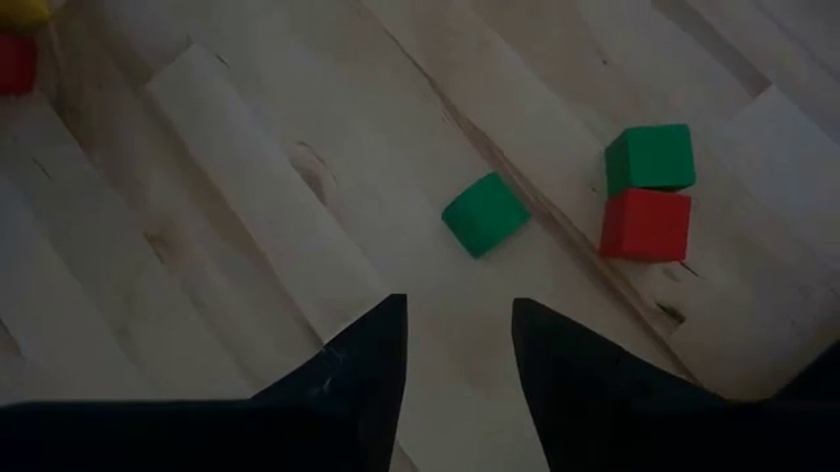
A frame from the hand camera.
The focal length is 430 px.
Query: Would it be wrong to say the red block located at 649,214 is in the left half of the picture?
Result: Yes.
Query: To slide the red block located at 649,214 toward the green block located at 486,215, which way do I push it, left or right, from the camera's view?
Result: Left.
